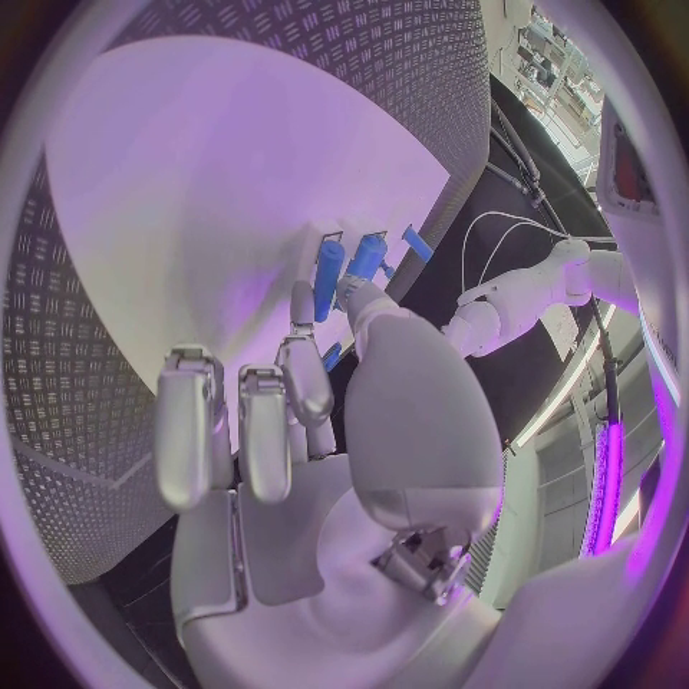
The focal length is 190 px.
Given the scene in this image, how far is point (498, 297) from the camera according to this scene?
312 mm

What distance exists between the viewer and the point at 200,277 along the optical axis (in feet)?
0.247

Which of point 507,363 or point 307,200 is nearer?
point 307,200

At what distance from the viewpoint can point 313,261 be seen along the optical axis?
4.75 inches

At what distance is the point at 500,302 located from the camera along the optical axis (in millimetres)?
310

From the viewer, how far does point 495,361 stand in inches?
34.78

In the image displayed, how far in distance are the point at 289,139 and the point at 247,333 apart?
0.105 metres

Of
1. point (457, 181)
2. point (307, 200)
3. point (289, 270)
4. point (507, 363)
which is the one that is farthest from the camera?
point (507, 363)

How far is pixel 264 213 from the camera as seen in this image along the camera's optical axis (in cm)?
8.2

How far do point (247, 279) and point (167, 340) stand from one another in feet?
0.171

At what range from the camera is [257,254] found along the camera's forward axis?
0.314ft

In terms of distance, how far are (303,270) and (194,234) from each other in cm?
7.8

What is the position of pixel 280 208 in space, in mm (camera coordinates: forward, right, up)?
(88, -29, 55)

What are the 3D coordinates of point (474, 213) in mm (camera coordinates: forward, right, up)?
(547, 502, 384)

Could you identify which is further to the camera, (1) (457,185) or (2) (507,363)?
(2) (507,363)

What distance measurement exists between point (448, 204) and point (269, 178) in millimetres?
450

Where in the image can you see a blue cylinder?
(332,274)

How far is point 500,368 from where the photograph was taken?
0.871 meters
